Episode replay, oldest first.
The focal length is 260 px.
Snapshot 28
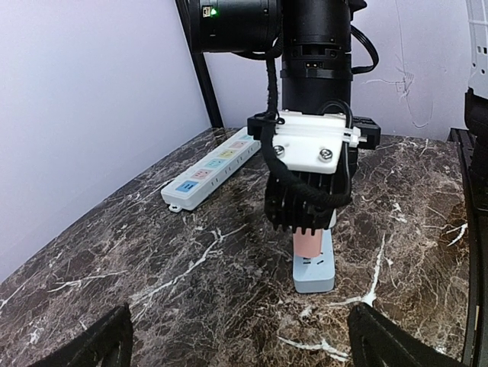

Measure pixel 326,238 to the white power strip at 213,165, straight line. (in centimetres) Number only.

29.5

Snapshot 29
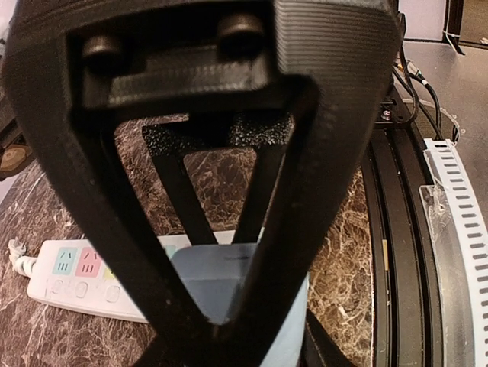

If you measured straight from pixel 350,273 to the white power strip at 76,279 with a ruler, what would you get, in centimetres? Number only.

25.9

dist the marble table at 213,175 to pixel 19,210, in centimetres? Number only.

40.6

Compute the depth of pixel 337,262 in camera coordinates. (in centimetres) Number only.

20.4

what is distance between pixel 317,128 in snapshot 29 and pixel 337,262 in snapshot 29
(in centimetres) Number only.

19.7

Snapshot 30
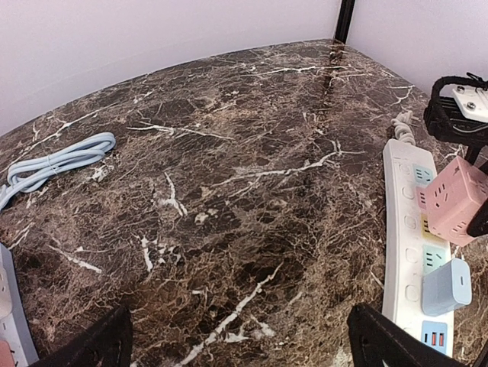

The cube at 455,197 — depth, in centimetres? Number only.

17.9

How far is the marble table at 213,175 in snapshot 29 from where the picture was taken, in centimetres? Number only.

30.5

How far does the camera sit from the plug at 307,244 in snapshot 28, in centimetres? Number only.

22.7

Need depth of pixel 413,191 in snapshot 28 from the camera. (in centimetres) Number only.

34.2

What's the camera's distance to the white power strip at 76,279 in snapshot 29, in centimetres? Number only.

22.0

